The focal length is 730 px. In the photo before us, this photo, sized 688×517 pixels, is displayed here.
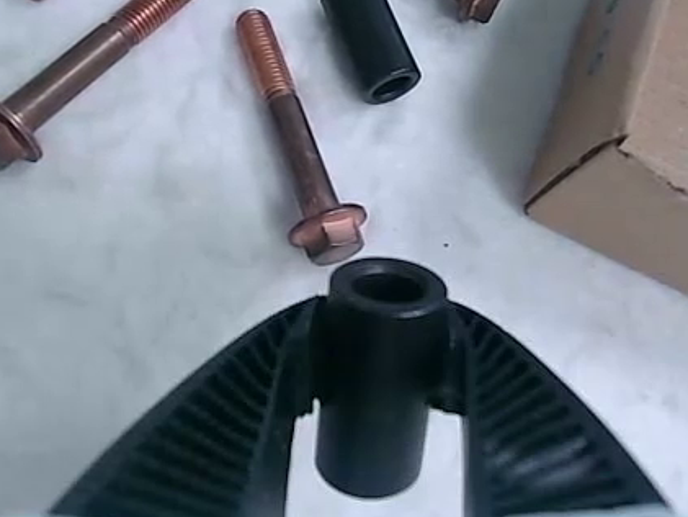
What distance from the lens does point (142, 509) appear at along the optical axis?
0.087 m

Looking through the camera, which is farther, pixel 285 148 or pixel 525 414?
pixel 285 148

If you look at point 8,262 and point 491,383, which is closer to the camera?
point 491,383

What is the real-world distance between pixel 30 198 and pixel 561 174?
13.1cm

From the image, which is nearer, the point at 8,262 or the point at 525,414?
the point at 525,414

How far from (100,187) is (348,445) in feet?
0.328

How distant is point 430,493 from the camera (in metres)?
0.183

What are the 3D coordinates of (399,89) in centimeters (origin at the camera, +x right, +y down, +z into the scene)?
(1.6, -4.8, 20.6)

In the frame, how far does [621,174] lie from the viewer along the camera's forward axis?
0.546ft

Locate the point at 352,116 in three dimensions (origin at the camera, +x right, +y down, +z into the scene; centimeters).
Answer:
(0.2, -4.0, 20.7)

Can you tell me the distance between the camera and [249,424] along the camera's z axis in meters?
0.101

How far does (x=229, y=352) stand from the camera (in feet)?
0.382

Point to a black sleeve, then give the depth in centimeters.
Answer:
(379, 378), 12.0 centimeters

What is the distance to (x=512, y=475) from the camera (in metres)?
0.089

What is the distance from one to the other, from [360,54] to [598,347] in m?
0.104

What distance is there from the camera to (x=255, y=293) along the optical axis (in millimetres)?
189

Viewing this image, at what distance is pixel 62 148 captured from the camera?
0.190 meters

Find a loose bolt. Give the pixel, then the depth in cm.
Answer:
(301, 131), 19.4 cm

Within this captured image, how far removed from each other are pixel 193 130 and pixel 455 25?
0.087 m
